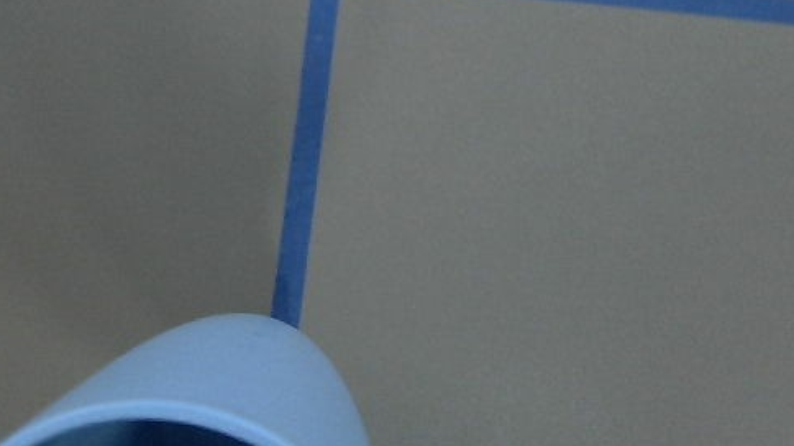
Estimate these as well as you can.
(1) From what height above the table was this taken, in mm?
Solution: The camera is at 252 millimetres.
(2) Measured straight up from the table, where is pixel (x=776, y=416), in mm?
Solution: It's 0 millimetres up.
